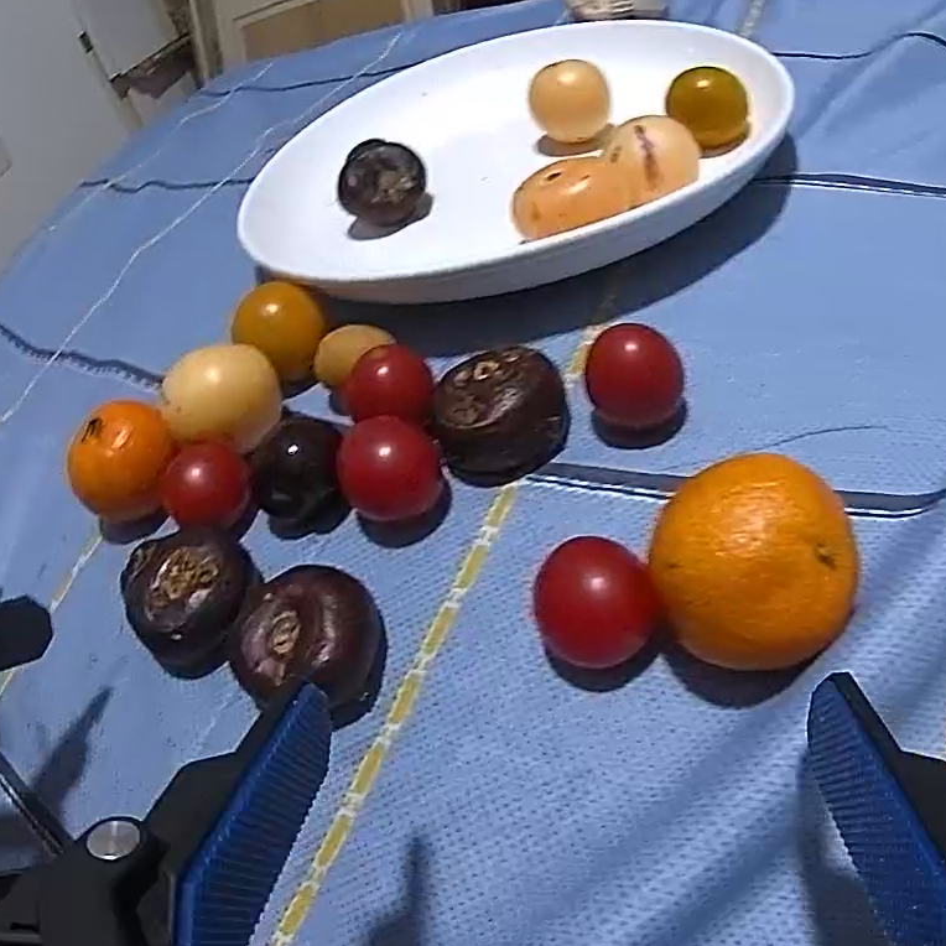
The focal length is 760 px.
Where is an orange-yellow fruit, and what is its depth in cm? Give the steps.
Location: (755, 544)
Edge pixels: (716, 464), (796, 665)
Apparent size = sqrt((796 - 716)^2 + (665 - 464)^2) = 216 px
Physical size ≈ 4.5 cm
Distance = focal length * physical size / apparent size = 760 * 4.5 / 216 = 15.8 cm
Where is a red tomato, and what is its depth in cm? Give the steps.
Location: (598, 612)
Edge pixels: (572, 539), (616, 665)
Apparent size = sqrt((616 - 572)^2 + (665 - 539)^2) = 133 px
Physical size ≈ 3.0 cm
Distance = focal length * physical size / apparent size = 760 * 3.0 / 133 = 17.1 cm
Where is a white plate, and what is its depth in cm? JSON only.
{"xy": [453, 108], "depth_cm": 39.3}
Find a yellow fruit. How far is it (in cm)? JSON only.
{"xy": [219, 394], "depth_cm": 22.8}
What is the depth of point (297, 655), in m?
0.175
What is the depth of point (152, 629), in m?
0.191
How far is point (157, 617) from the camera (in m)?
0.191
